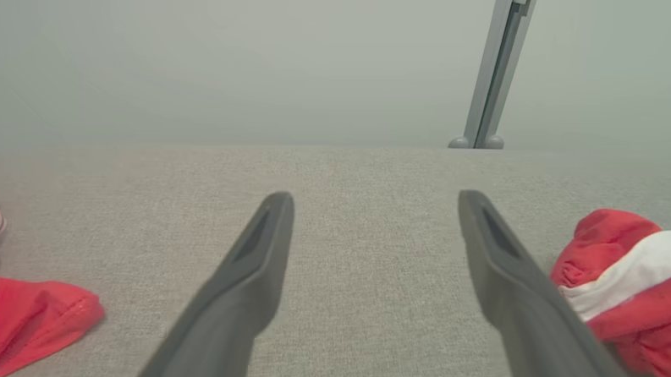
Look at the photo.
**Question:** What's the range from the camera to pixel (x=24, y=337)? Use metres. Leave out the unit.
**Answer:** 0.240

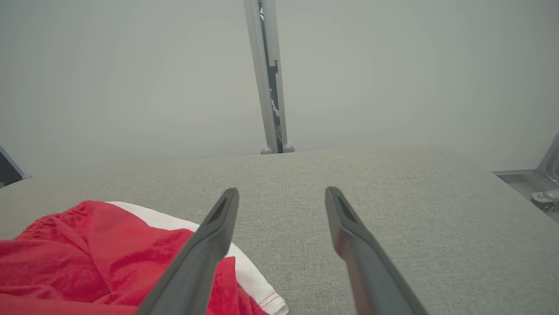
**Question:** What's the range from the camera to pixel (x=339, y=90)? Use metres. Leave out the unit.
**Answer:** 0.638

